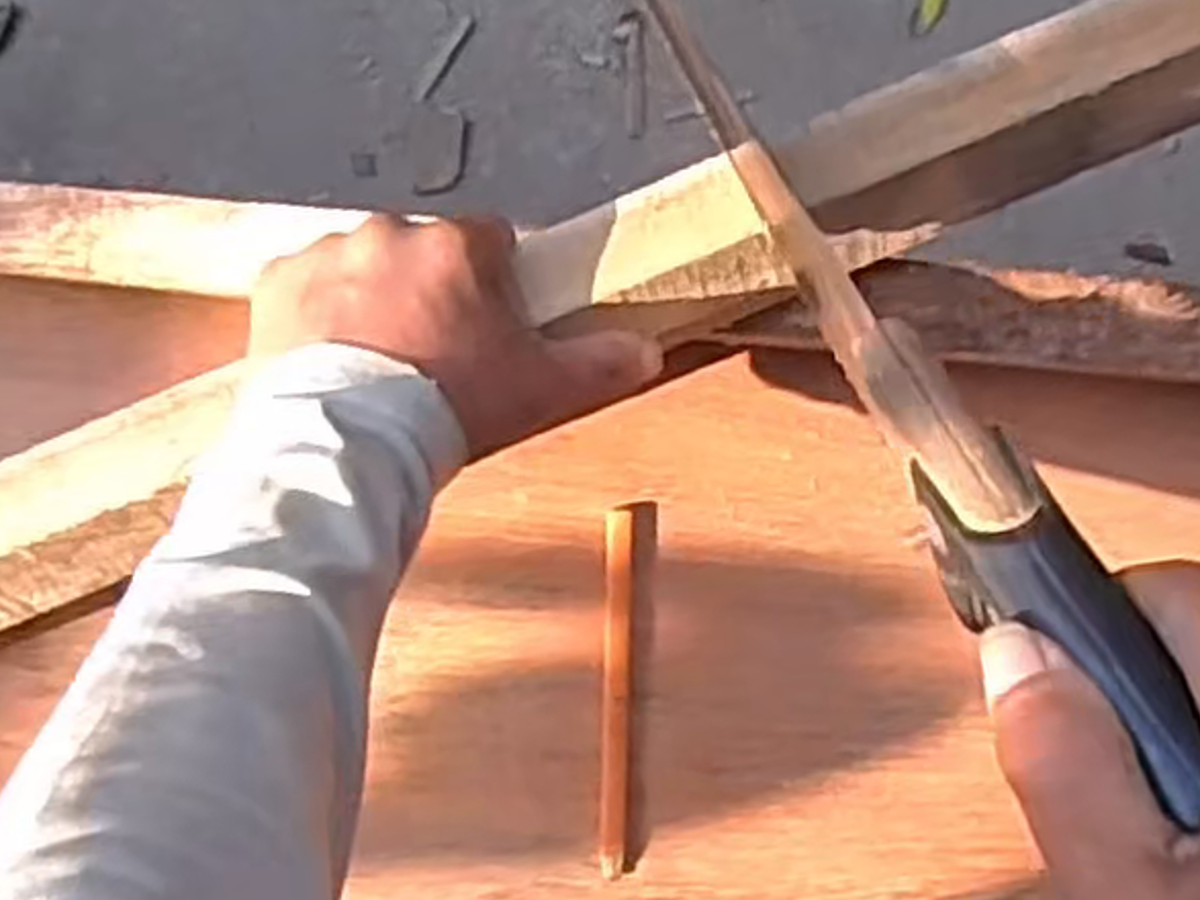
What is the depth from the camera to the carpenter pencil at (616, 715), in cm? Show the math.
Opposite edges: (623, 506), (613, 880)
Real size across the line of sight ~ 15.9 cm
Size in pixels = sqrt((623 - 613)**2 + (880 - 506)**2) = 374 px
Focal length ~ 1410 px
Distance = focal length * real size / size in pixels = 1410 * 15.9 / 374 = 59.9 cm
